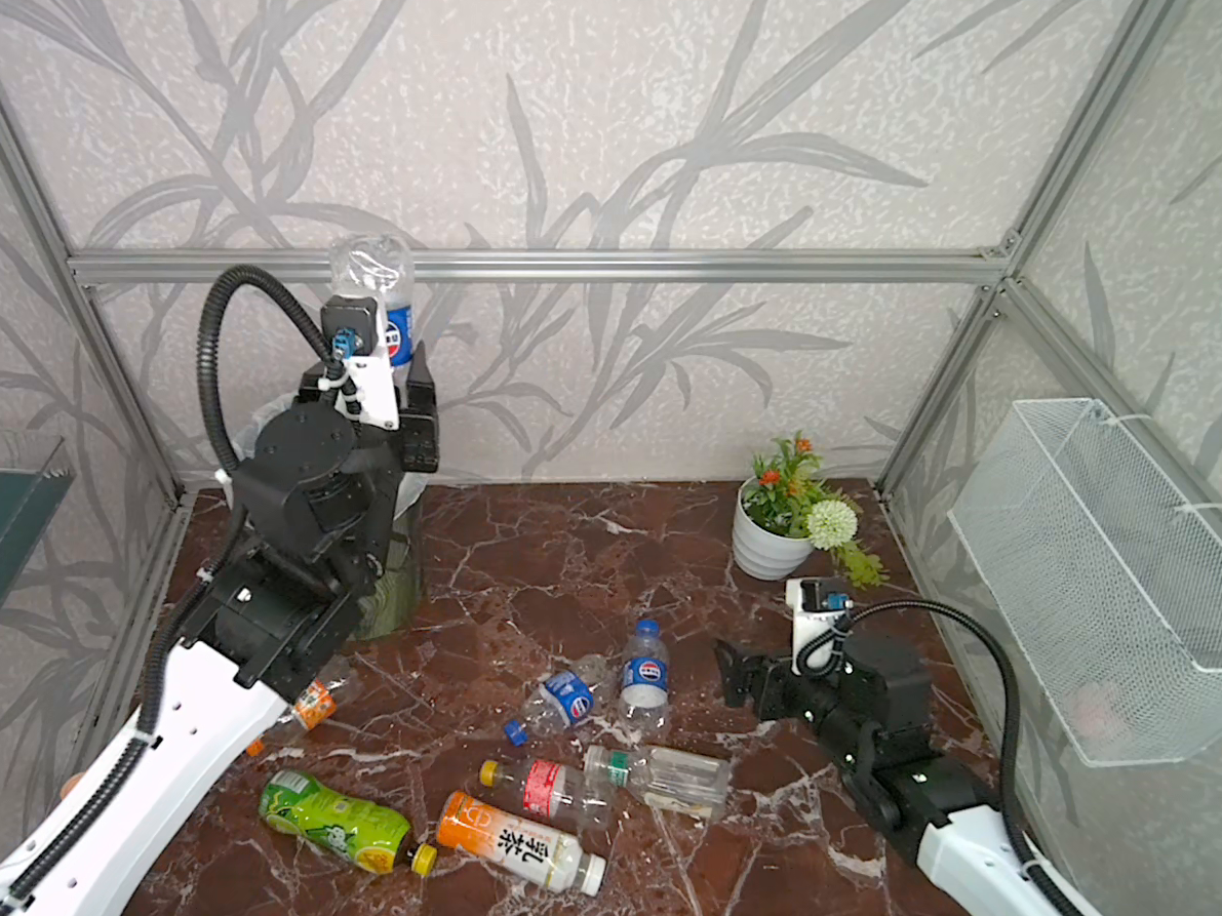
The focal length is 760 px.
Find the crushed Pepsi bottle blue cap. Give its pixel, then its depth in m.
(566, 698), 0.940 m
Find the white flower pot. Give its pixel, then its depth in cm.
(765, 553), 105.3 cm
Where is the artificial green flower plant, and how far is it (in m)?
(789, 489), 1.009 m
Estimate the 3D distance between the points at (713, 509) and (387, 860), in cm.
72.6
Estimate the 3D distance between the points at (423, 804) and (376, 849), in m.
0.097
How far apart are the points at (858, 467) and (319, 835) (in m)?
1.010
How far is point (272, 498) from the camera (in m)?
0.406
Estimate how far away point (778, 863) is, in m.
0.857
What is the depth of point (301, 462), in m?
0.417
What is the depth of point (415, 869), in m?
0.815
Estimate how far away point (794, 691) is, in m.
0.719
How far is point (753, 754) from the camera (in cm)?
94.2
